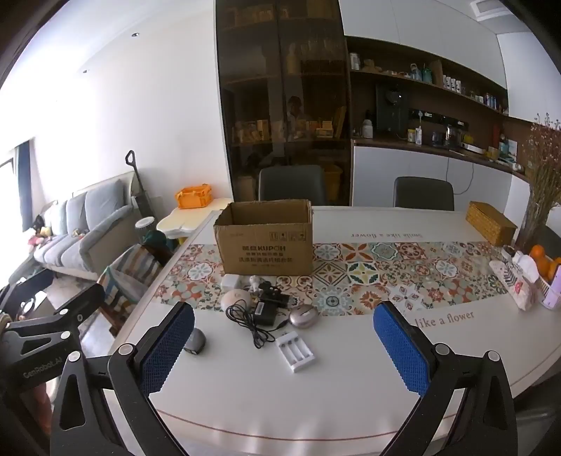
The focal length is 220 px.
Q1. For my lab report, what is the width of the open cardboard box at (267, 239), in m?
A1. Around 0.230 m

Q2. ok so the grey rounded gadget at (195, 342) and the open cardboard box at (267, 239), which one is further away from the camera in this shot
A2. The open cardboard box

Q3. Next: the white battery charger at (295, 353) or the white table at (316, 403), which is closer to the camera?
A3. The white table

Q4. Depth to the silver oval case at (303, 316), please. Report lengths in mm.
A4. Around 404 mm

